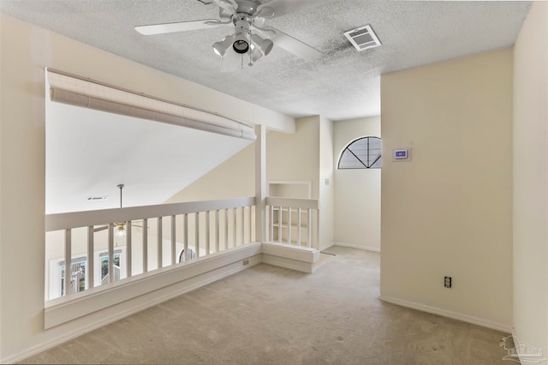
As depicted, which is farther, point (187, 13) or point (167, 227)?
point (167, 227)

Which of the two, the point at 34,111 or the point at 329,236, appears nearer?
the point at 34,111

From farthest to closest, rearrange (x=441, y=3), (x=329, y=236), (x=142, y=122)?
(x=329, y=236), (x=142, y=122), (x=441, y=3)

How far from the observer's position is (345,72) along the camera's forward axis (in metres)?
2.73

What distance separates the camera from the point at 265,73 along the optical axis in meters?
2.77

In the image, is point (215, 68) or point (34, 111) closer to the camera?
point (34, 111)

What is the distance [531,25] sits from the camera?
1.70m

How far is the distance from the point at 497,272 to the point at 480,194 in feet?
2.18

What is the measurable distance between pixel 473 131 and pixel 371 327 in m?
1.94

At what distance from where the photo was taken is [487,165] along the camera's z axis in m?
2.30

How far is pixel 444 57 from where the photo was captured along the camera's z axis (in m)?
2.41

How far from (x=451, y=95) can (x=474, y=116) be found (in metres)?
0.28

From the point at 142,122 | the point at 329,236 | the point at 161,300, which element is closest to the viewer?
the point at 161,300

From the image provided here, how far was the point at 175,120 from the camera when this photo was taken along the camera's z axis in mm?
2877

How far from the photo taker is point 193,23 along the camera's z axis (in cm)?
151

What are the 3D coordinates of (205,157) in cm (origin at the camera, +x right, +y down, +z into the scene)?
(-133, -49, 514)

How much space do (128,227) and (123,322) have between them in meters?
0.83

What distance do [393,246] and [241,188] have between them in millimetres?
3508

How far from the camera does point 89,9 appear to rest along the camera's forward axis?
176 centimetres

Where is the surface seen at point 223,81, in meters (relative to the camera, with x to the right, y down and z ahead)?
(-0.59, -1.16, 3.04)

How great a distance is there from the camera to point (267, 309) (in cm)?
254

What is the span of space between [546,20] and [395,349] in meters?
2.24

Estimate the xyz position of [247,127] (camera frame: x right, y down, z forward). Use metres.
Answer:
(-0.39, -0.82, 3.92)
